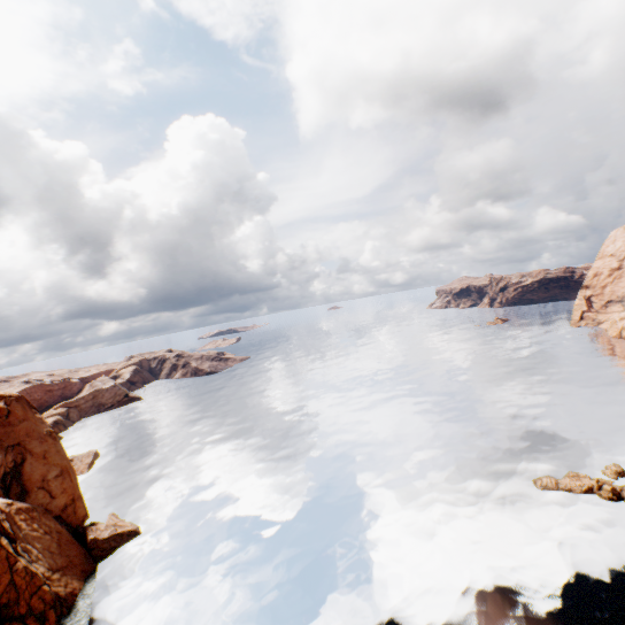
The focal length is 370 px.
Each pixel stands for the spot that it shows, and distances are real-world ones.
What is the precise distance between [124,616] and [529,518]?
3782 centimetres

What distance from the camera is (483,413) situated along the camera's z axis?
5995cm

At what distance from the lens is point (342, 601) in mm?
30237

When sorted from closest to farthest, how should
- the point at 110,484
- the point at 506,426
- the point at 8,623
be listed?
the point at 8,623 → the point at 506,426 → the point at 110,484

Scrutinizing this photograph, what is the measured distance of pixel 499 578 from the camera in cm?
2898

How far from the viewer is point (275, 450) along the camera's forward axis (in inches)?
2443

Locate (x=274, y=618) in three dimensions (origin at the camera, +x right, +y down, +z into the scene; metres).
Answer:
(-2.96, 24.48, 30.15)

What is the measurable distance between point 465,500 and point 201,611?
89.5ft

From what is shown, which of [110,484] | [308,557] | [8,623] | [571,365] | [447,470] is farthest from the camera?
[571,365]

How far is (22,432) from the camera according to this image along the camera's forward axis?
1921 inches

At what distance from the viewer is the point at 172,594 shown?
35210 mm

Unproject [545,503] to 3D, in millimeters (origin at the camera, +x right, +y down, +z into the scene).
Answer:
(23444, 19274, 36039)

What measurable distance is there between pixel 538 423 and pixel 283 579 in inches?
1619

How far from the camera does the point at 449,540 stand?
112 feet

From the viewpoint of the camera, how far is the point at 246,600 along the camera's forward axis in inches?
1284

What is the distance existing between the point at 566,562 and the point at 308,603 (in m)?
21.2

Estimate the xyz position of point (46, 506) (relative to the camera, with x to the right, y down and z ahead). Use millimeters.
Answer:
(-31642, 23229, 46544)

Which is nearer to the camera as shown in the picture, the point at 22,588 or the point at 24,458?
the point at 22,588

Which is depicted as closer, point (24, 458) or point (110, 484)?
point (24, 458)

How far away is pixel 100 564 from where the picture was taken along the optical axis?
4198 centimetres

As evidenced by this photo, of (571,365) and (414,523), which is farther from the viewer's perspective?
(571,365)

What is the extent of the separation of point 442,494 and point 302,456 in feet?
76.5

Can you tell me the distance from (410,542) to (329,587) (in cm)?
860
